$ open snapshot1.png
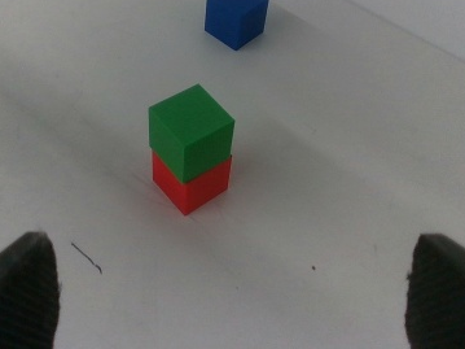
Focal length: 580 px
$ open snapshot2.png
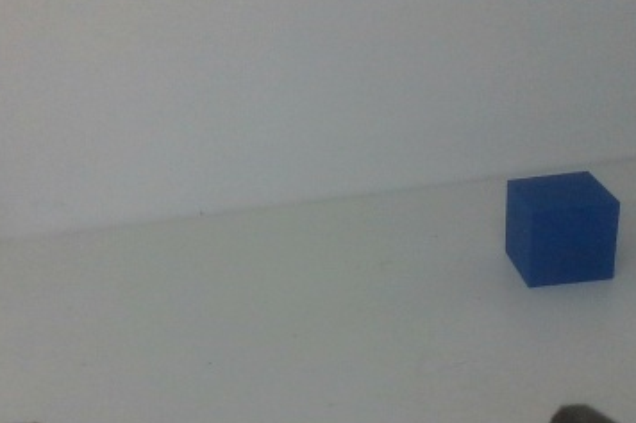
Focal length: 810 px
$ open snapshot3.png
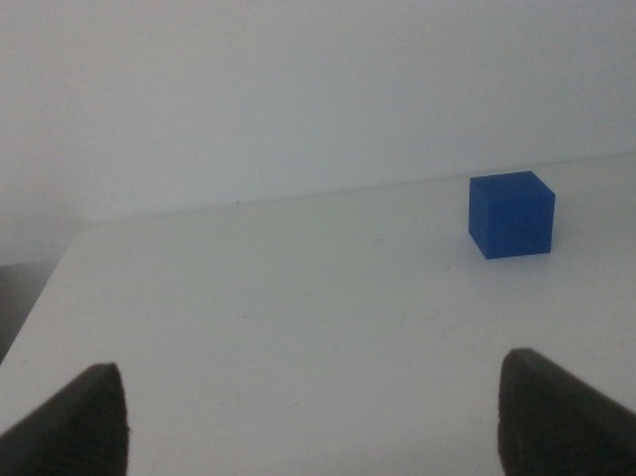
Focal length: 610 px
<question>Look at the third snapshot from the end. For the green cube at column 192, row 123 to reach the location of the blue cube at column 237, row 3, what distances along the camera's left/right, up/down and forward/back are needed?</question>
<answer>49 mm right / 131 mm up / 188 mm forward</answer>
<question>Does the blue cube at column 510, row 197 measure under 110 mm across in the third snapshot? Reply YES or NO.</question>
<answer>YES</answer>
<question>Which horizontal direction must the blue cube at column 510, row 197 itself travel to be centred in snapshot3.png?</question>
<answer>left</answer>
